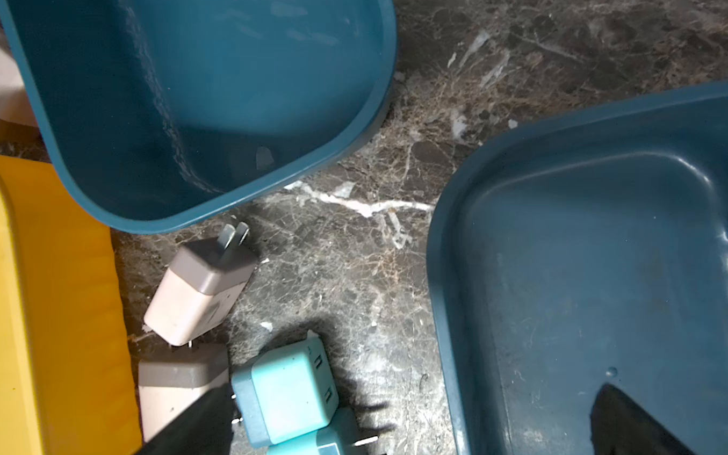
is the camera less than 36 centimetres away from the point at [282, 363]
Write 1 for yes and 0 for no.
1
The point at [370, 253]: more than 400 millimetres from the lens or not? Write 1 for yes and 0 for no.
0
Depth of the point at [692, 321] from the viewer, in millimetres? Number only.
175
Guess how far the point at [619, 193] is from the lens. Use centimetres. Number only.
17.8
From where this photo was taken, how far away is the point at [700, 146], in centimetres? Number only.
15.7
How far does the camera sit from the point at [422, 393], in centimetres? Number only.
21.5
